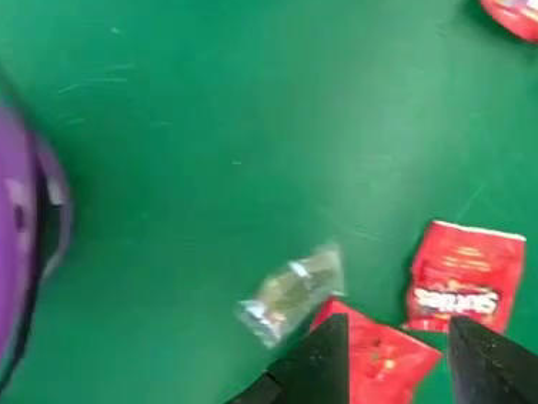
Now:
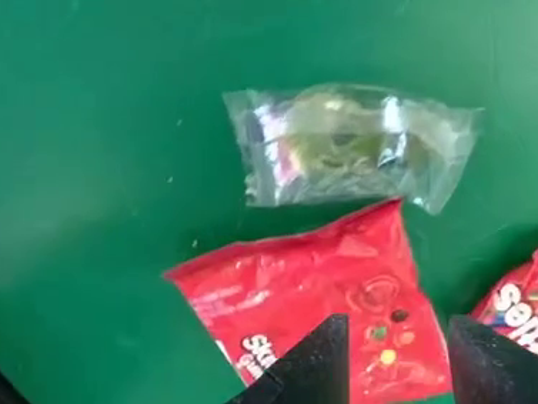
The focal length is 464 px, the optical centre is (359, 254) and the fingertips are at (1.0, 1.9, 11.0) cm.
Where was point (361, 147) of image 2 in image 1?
[297, 290]
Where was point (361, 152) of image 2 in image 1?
[299, 292]
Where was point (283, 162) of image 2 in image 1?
[271, 321]
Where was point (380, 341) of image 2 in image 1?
[378, 360]
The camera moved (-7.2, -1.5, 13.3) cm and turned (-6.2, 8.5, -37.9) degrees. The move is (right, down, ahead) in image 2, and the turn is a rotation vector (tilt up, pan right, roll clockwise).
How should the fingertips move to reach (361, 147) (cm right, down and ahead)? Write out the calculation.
Match in image 1: (297, 290)
Lens distortion: small
Corrected for the turn = (297, 290) rotated by (6.2, -8.5, 37.9) degrees = (237, 174)
Shift in x = 237 - 361 = -124 px
Pixels from centre = 237 - 359 = -122 px
Depth = (focal length * move right - pixels from centre * move ahead) / shift = (464 * (-7.2) - (-122) * 13.3) / (-124) = (-3340.8 - (-1622.6)) / (-124) = -1718.2 / (-124) = 13.9 cm
Right of the camera = (x - centre x) * depth / focal length = (361 - 359) * 13.9 / 464 = 0.1 cm
Down from the camera = (y - centre y) * depth / focal length = (147 - 254) * 13.9 / 464 = -3.2 cm
From the fingertips = (right, down, depth) - fingertips = (0.1, -3.2, 13.9) - (1.0, 1.9, 11.0) = (-0.9, -5.1, 2.9) cm
Between the fingers? no
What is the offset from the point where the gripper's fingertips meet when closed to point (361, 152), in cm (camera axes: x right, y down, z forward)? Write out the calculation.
Match in image 1: (299, 292)
Lens distortion: small
Corrected for the turn = (299, 292) rotated by (6.2, -8.5, 37.9) degrees = (237, 177)
Shift in x = 237 - 361 = -124 px
Pixels from centre = 237 - 359 = -122 px
Depth = (focal length * move right - pixels from centre * move ahead) / shift = (464 * (-7.2) - (-122) * 13.3) / (-124) = (-3340.8 - (-1622.6)) / (-124) = -1718.2 / (-124) = 13.9 cm
Right of the camera = (x - centre x) * depth / focal length = (361 - 359) * 13.9 / 464 = 0.1 cm
Down from the camera = (y - centre y) * depth / focal length = (152 - 254) * 13.9 / 464 = -3.1 cm
From the fingertips = (right, down, depth) - fingertips = (0.1, -3.1, 13.9) - (1.0, 1.9, 11.0) = (-0.9, -5.0, 2.9) cm
Between the fingers? no
